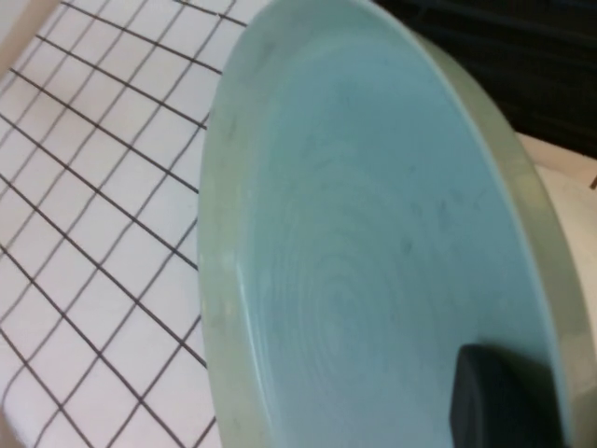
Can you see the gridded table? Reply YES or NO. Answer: YES
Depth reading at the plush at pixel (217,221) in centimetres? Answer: I can't find the plush in this picture.
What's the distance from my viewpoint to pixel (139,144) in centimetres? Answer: The depth of pixel (139,144) is 35.9 cm.
